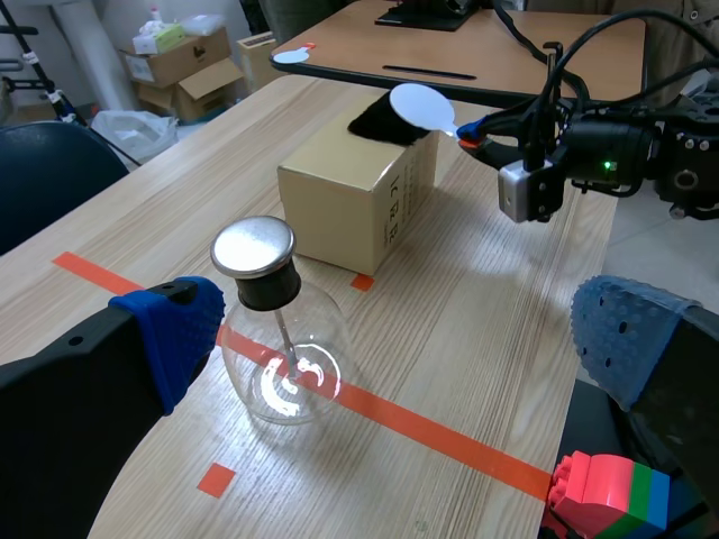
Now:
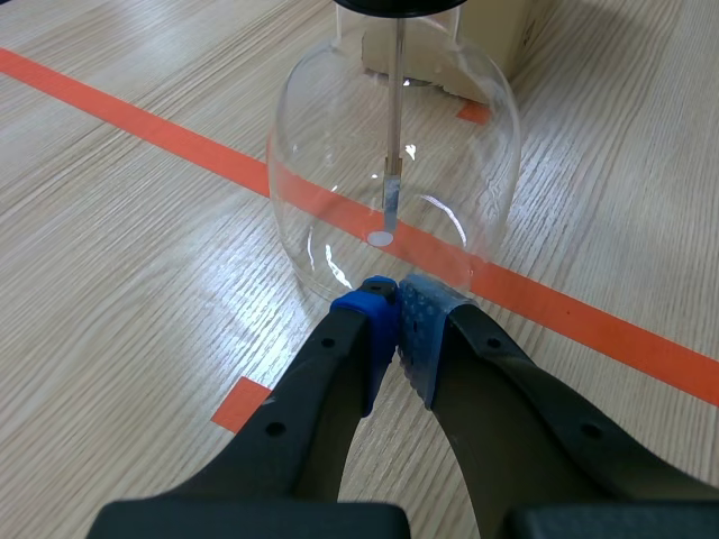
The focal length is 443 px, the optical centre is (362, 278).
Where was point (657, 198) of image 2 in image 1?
[460, 338]
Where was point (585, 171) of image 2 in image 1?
[420, 322]
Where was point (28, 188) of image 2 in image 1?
hidden
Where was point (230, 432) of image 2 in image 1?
[207, 493]
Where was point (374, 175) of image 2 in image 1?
[293, 335]
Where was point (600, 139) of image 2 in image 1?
[433, 299]
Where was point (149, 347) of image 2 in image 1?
[163, 448]
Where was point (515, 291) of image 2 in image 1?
[366, 404]
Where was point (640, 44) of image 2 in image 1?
[472, 225]
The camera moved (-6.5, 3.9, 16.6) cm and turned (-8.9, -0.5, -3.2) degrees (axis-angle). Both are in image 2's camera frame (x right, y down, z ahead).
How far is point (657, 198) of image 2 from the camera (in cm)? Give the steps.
Same point in image 1: (460, 338)
Lens distortion: small
Corrected for the turn = (460, 338) rotated by (8.9, 0.5, 3.2) degrees = (462, 274)
Disparity in x = 462 - 657 = -195 px
Pixels from centre = 462 - 362 = 100 px
Depth = (focal length * move right - pixels from centre * move ahead) / disparity = (443 * (-6.5) - 100 * 16.6) / (-195) = (-2879.5 - 1660) / (-195) = -4539.5 / (-195) = 23.3 cm
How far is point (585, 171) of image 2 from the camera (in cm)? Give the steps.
Same point in image 1: (420, 322)
Lens distortion: small
Corrected for the turn = (420, 322) rotated by (8.9, 0.5, 3.2) degrees = (423, 256)
Disparity in x = 423 - 585 = -162 px
Pixels from centre = 423 - 362 = 61 px
Depth = (focal length * move right - pixels from centre * move ahead) / disparity = (443 * (-6.5) - 61 * 16.6) / (-162) = (-2879.5 - 1012.6) / (-162) = -3892.1 / (-162) = 24.0 cm
